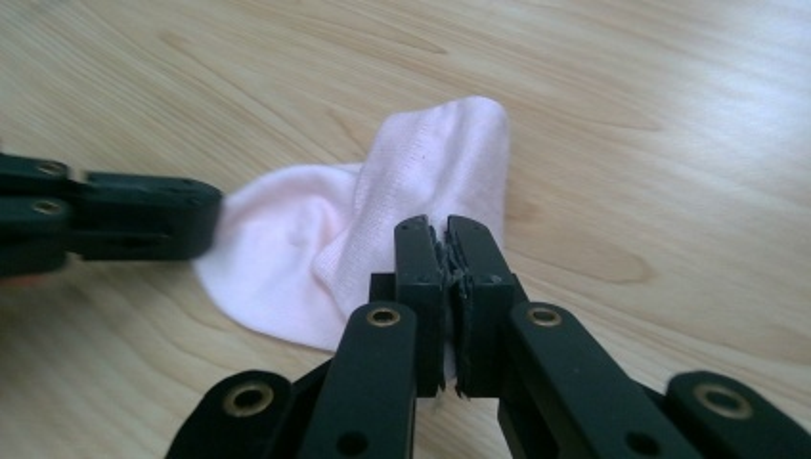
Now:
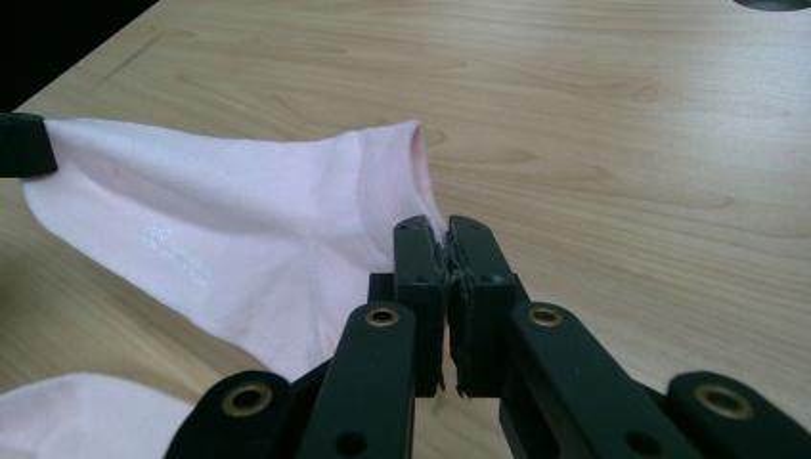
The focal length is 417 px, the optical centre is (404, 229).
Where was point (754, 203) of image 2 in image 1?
out of view
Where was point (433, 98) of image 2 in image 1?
[614, 182]
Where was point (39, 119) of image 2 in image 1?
moved
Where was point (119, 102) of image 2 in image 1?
[62, 60]
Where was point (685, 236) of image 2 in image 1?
out of view
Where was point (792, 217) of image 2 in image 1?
out of view
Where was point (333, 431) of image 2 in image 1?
on the gripper
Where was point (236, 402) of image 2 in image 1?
on the gripper
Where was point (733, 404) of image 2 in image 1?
on the gripper
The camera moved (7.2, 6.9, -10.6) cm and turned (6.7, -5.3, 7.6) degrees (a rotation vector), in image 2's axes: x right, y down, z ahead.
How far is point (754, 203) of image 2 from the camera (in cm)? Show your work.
Match in image 1: out of view, so can't triangulate
Depth by eye ≈ 16.7 cm
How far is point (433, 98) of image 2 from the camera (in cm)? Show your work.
Match in image 1: (614, 182)
Lens distortion: small
Corrected for the turn = (614, 182) rotated by (-6.7, 5.3, -7.6) degrees = (657, 199)
Disparity in x = 657 − 433 = 224 px
Pixels from centre = 657 − 404 = 253 px
Depth = (focal length × move right − pixels from centre × move ahead) / disparity = (417 × 7.2 − 253 × (-10.6)) / 224 = (3002.4 − (-2681.8)) / 224 = 5684.2 / 224 = 25.4 cm
